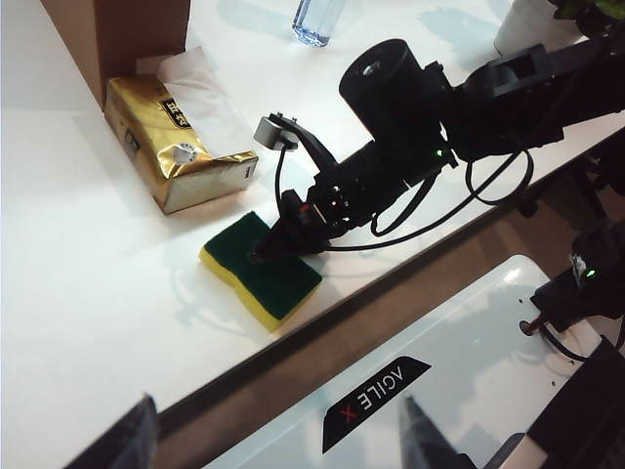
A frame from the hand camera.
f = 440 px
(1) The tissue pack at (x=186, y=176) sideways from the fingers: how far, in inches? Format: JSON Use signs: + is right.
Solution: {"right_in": -4.8}
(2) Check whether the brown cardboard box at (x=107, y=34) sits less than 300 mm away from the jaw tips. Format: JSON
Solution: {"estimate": false}
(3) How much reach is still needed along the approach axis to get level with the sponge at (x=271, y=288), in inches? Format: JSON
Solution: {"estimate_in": 10.8}
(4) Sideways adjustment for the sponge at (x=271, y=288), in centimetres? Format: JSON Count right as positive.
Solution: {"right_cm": -4.0}
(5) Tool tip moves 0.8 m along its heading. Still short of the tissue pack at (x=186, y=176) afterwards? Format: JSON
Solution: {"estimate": false}
